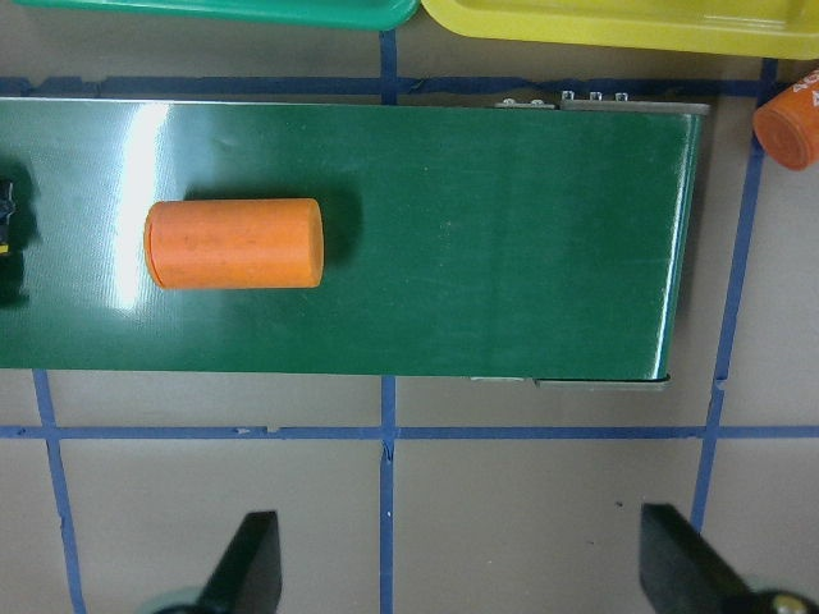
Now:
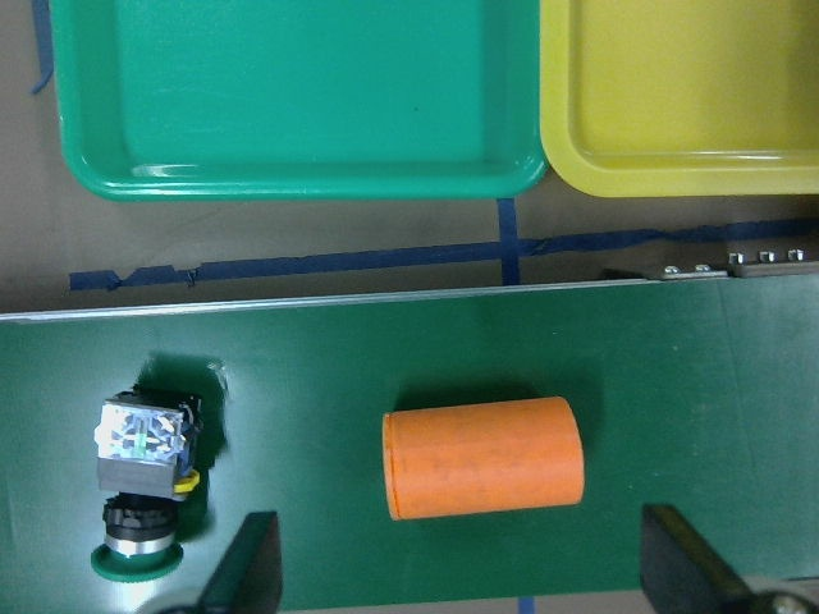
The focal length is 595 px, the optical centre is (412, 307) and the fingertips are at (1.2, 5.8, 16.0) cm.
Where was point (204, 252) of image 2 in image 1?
[109, 66]
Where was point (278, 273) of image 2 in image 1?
[176, 91]
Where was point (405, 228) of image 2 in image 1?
[294, 57]
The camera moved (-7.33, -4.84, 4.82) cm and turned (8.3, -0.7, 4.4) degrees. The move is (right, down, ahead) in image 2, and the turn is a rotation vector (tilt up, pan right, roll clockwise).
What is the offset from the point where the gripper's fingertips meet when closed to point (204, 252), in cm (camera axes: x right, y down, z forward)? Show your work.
Match in image 1: (109, 66)
Lens distortion: small
With the camera's turn undone = (109, 66) rotated by (-8.3, 0.7, -4.4) degrees = (117, 184)
Disparity in x = 117 - 204 = -87 px
Pixels from centre = 117 - 412 = -295 px
Depth = (focal length * move right - pixels from centre * move ahead) / disparity = (595 * (-7.33) - (-295) * 4.82) / (-87) = (-4361.35 - (-1421.9)) / (-87) = -2939.45 / (-87) = 33.8 cm
Right of the camera = (x - centre x) * depth / focal length = (204 - 412) * 33.8 / 595 = -11.8 cm
Down from the camera = (y - centre y) * depth / focal length = (252 - 307) * 33.8 / 595 = -3.1 cm
Offset = (right, down, depth) - fingertips = (-11.8, -3.1, 33.8) - (1.2, 5.8, 16.0) = (-13.0, -8.9, 17.8) cm
Is that point where the fingertips would close? no
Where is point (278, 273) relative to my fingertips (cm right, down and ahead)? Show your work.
Match in image 1: (176, 91)
Lens distortion: small
With the camera's turn undone = (176, 91) rotated by (-8.3, 0.7, -4.4) degrees = (181, 202)
Disparity in x = 181 - 278 = -97 px
Pixels from centre = 181 - 412 = -231 px
Depth = (focal length * move right - pixels from centre * move ahead) / disparity = (595 * (-7.33) - (-231) * 4.82) / (-97) = (-4361.35 - (-1113.42)) / (-97) = -3247.93 / (-97) = 33.5 cm
Right of the camera = (x - centre x) * depth / focal length = (278 - 412) * 33.5 / 595 = -7.5 cm
Down from the camera = (y - centre y) * depth / focal length = (273 - 307) * 33.5 / 595 = -1.9 cm
Offset = (right, down, depth) - fingertips = (-7.5, -1.9, 33.5) - (1.2, 5.8, 16.0) = (-8.7, -7.7, 17.5) cm
Is that point where the fingertips would close? no
